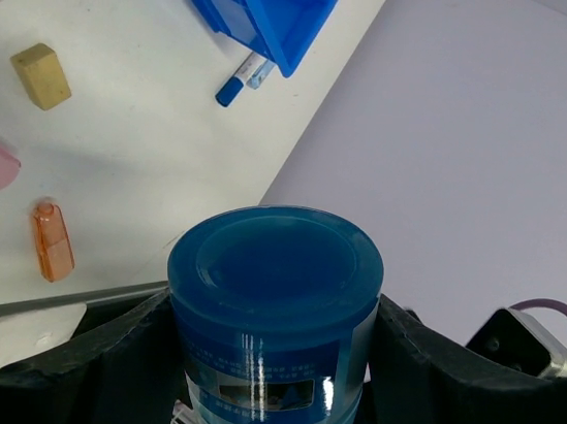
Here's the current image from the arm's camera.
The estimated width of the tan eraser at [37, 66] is 2.5 cm.
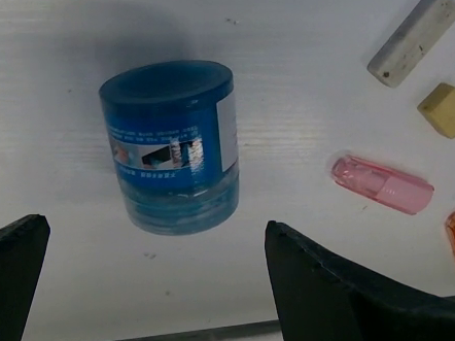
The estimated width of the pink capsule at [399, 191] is 2.5 cm.
